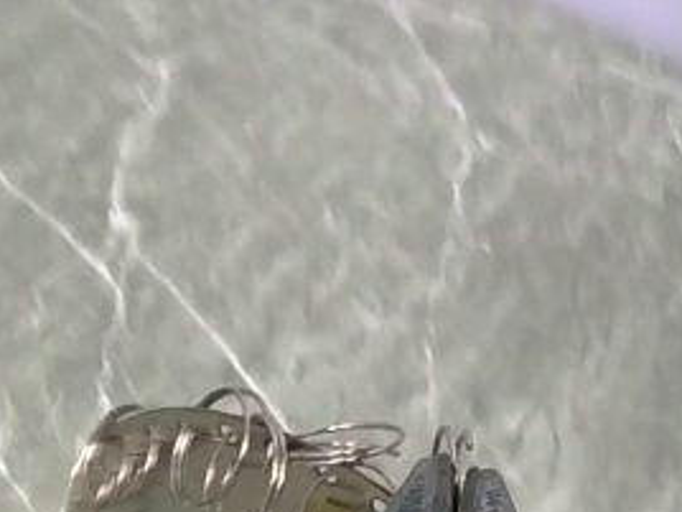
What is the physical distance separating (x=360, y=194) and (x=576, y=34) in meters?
0.249

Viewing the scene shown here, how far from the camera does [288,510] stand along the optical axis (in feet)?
0.620

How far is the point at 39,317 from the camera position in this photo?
48.0 centimetres

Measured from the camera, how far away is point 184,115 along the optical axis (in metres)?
0.600

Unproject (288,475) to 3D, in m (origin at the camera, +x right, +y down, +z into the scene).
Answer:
(-0.010, 0.041, 0.189)

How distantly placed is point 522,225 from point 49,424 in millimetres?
268

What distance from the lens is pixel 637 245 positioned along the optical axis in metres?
0.550

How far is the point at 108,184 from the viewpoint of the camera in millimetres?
551

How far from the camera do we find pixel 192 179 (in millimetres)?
559

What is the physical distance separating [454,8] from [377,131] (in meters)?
0.161

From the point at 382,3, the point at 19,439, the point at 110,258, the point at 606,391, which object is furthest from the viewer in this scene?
the point at 382,3

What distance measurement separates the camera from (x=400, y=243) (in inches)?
21.11

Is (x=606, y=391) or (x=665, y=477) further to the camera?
(x=606, y=391)

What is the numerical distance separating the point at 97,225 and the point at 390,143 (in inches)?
6.81

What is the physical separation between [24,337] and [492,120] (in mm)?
306

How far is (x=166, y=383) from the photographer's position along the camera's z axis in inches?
17.93

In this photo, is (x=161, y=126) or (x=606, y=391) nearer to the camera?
(x=606, y=391)

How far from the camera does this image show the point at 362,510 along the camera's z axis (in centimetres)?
17.6

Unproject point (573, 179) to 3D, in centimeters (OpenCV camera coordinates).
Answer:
(13.9, -4.6, 58.9)

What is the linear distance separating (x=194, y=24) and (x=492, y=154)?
0.692 ft

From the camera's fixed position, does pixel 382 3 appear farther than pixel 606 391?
Yes

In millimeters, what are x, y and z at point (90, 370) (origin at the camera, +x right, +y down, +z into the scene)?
(-109, 52, 459)

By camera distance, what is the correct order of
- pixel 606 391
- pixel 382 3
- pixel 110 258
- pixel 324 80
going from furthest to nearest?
pixel 382 3 > pixel 324 80 > pixel 110 258 > pixel 606 391
